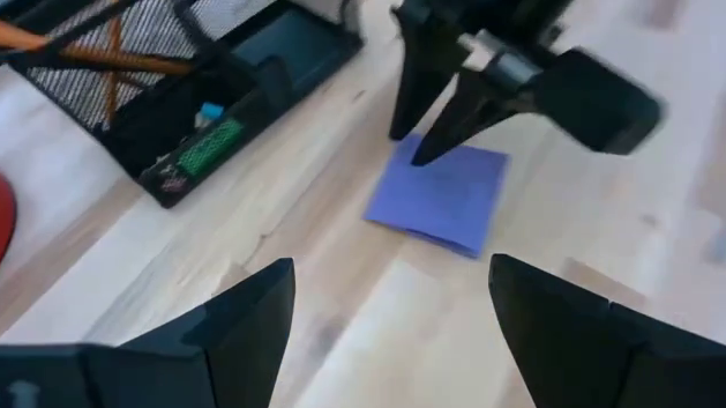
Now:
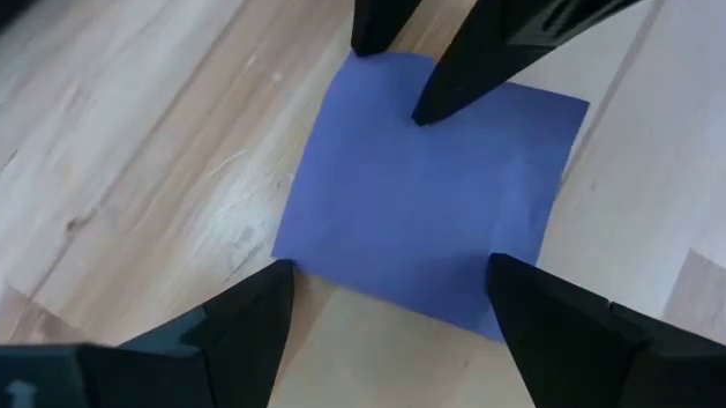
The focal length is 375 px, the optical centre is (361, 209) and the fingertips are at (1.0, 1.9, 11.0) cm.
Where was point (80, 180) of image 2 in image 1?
[269, 214]
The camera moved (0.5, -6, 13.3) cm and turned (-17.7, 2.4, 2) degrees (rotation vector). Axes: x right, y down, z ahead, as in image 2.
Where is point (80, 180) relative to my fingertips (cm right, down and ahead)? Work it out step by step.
In image 1: (269, 214)
Lens distortion: small
Without the rotation = (269, 214) rotated by (17.7, -2.4, -2) degrees = (246, 98)
Disparity in x = 246 − 80 = 166 px
Pixels from centre = 246 − 361 = -115 px
Depth = (focal length × move right − pixels from centre × move ahead) / disparity = (375 × 0.5 − (-115) × 13.3) / 166 = (187.5 − (-1529.5)) / 166 = 1717 / 166 = 10.3 cm
Right of the camera = (x − centre x) × depth / focal length = (80 − 361) × 10.3 / 375 = -7.7 cm
Down from the camera = (y − centre y) × depth / focal length = (180 − 209) × 10.3 / 375 = -0.8 cm
Offset = (right, down, depth) − fingertips = (-7.7, -0.8, 10.3) − (1.0, 1.9, 11.0) = (-8.7, -2.7, -0.7) cm
Would the fingertips close on that exact spot? no
